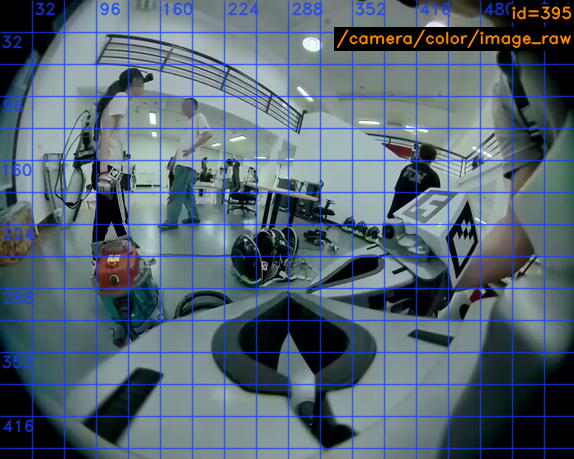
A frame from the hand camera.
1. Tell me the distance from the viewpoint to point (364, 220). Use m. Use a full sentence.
The distance from the camera to point (364, 220) is 3.42m.
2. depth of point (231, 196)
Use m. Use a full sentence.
In this image, the depth of point (231, 196) is roughly 2.72m.
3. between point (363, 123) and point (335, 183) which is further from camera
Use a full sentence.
Checking point (363, 123) against point (335, 183), the farther from the camera turns out to be point (363, 123).
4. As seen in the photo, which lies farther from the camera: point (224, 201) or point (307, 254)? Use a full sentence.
For point (224, 201) versus point (307, 254), the deeper object is point (224, 201).
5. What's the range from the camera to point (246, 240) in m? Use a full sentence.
Relative to the camera, point (246, 240) sits at a depth of 0.93m.
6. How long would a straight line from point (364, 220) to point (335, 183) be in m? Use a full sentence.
The Euclidean distance from point (364, 220) to point (335, 183) measures 1.30m.
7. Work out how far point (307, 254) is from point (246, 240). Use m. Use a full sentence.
The straight-line distance between point (307, 254) and point (246, 240) is 1.11m.
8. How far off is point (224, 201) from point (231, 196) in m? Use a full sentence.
From point (231, 196) to point (224, 201) it is 1.18m.
